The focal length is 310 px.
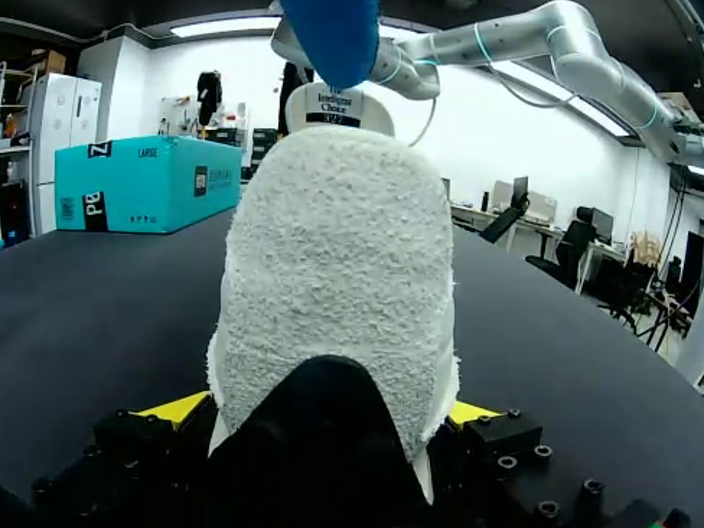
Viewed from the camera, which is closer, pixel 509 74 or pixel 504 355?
pixel 504 355

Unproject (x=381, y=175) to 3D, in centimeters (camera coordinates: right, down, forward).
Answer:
(0.7, -2.1, 7.1)

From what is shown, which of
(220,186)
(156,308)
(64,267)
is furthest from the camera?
(220,186)

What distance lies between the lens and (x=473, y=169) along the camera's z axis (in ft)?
10.681

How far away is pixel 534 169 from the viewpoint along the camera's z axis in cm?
328.6

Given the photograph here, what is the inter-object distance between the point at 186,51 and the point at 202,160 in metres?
3.707

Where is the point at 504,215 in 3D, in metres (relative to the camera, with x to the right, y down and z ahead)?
(1.280, -0.415, 2.311)

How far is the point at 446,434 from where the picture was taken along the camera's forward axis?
0.079m

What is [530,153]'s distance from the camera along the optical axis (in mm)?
3234

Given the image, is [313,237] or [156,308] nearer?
[313,237]

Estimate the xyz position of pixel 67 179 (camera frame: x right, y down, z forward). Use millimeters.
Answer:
(-500, -166, 349)

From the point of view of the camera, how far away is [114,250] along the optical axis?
1.028 feet

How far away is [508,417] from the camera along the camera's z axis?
0.074 m

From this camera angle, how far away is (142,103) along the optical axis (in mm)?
2777

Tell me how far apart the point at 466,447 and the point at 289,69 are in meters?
2.586

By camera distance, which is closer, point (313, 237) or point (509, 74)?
point (313, 237)

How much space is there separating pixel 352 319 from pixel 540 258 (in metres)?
3.258

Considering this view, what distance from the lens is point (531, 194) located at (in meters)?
3.412

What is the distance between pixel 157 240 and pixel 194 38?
12.559 ft

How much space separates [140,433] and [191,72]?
4.037 m

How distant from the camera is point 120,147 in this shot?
35.2 cm

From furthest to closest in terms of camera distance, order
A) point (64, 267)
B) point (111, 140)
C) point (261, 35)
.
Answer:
point (261, 35) > point (111, 140) > point (64, 267)

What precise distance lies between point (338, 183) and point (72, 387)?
0.171 m
